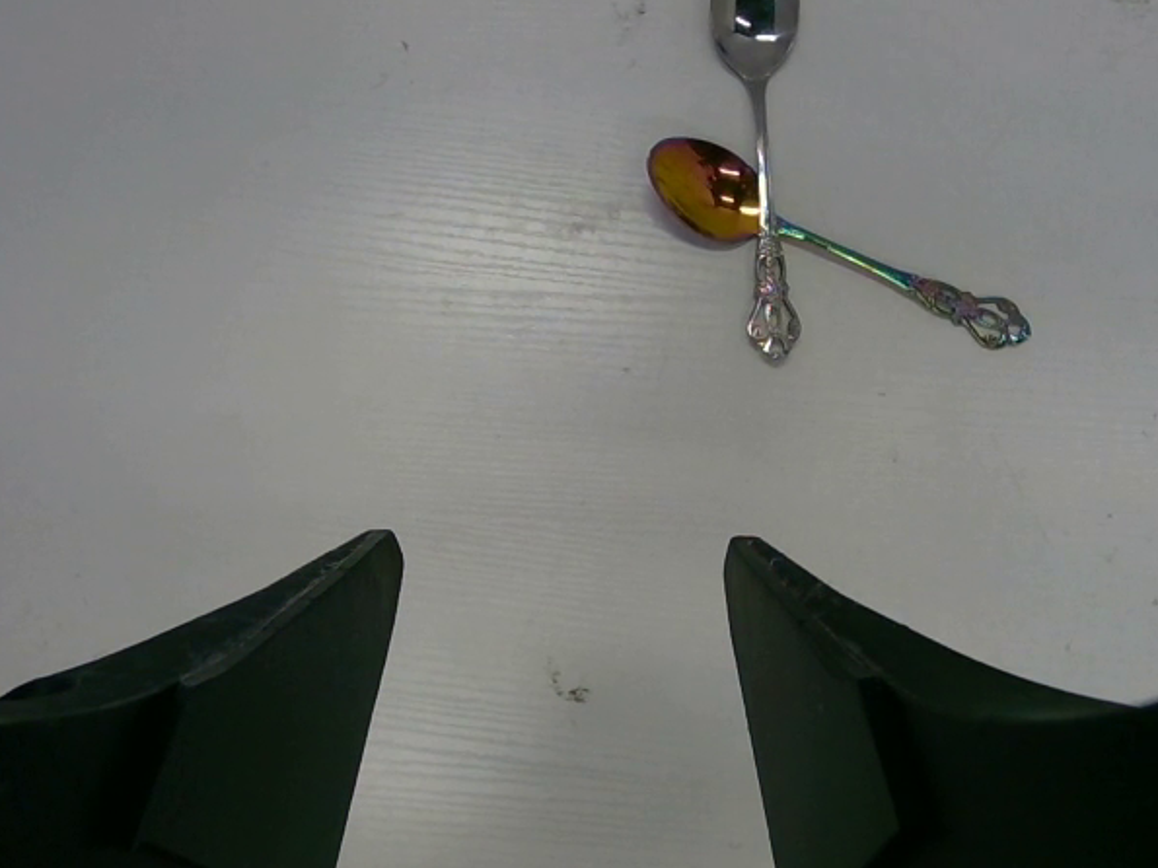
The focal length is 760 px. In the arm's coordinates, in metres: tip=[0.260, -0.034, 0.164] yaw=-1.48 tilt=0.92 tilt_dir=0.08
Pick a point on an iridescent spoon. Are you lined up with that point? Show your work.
Iridescent spoon: pixel (699, 178)
Going straight down, the gripper lands at: (571, 521)
Gap right in the image ≈ 0.047 m
Gap up in the image ≈ 0.128 m
Image right, in the arm's axes = (cos(yaw), sin(yaw)) = (cos(-1.48), sin(-1.48)) = (0.091, -0.996)
Image up, in the arm's axes = (-sin(yaw), cos(yaw)) = (0.996, 0.091)
Move = gap right · image right + gap up · image up = 0.047 · (0.091, -0.996) + 0.128 · (0.996, 0.091) = (0.132, -0.035) m
Goal = tip + move = (0.260, -0.034) + (0.132, -0.035) = (0.392, -0.069) m
Length of the move = √(0.132² + (-0.035)²) = 0.137 m
Lined up (within 0.02 m)? 0.137 ≥ 0.02, so no
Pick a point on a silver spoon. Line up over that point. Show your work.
Silver spoon: pixel (756, 18)
Going straight down, the gripper lands at: (571, 521)
Gap right in the image ≈ 0.068 m
Gap up in the image ≈ 0.190 m
Image right, in the arm's axes = (cos(yaw), sin(yaw)) = (cos(-1.48), sin(-1.48)) = (0.091, -0.996)
Image up, in the arm's axes = (-sin(yaw), cos(yaw)) = (0.996, 0.091)
Move = gap right · image right + gap up · image up = 0.068 · (0.091, -0.996) + 0.190 · (0.996, 0.091) = (0.195, -0.050) m
Goal = tip + move = (0.260, -0.034) + (0.195, -0.050) = (0.455, -0.084) m
Length of the move = √(0.195² + (-0.050)²) = 0.201 m
Already lined up (within 0.02 m)? 0.201 ≥ 0.02, so no
